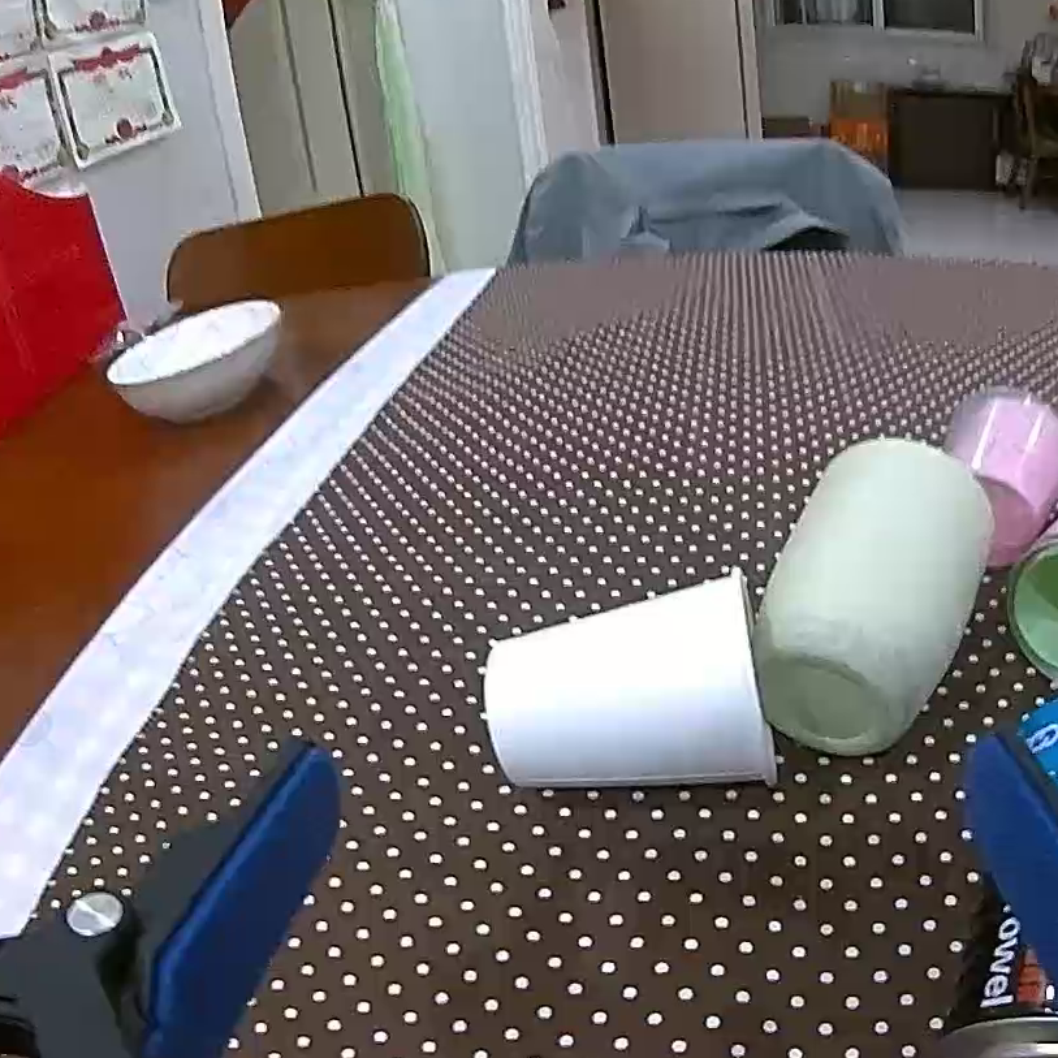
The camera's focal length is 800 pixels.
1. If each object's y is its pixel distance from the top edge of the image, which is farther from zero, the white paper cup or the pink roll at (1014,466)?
the white paper cup
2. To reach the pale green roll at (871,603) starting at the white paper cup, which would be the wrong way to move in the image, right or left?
left
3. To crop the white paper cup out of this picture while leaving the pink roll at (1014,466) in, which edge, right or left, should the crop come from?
left
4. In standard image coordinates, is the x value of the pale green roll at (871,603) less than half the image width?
no
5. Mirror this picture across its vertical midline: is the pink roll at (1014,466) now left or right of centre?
left
